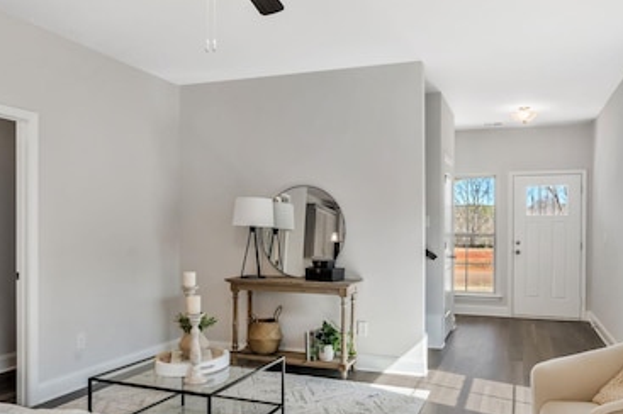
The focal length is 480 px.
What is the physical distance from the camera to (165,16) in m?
3.28

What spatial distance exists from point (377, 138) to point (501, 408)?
7.42 ft

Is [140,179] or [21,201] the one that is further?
[140,179]

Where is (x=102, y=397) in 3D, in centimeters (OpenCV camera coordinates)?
(-141, 132, 345)

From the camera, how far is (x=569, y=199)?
6.05 meters

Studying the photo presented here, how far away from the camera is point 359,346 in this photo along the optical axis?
159 inches

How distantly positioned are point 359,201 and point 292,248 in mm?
729

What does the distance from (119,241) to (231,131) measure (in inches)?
54.0

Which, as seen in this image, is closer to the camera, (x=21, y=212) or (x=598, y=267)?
(x=21, y=212)

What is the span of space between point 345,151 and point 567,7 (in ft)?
6.45

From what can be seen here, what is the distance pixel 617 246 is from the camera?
430 cm

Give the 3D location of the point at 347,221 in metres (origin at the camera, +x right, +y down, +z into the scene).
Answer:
(0.32, 0.13, 4.13)

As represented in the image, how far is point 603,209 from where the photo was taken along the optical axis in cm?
506

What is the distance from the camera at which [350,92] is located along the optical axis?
415 cm

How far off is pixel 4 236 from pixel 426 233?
12.6 ft

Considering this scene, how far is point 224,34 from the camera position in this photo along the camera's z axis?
140 inches

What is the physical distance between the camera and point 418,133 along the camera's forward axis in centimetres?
390

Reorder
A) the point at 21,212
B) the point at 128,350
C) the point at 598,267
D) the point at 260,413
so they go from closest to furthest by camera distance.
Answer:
the point at 260,413
the point at 21,212
the point at 128,350
the point at 598,267

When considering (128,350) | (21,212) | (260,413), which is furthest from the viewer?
(128,350)

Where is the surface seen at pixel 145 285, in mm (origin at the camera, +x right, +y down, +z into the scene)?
(-1439, 704, 4412)

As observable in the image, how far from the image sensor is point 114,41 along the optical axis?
376cm

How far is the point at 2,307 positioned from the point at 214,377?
2785 millimetres

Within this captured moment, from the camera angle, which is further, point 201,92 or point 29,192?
point 201,92
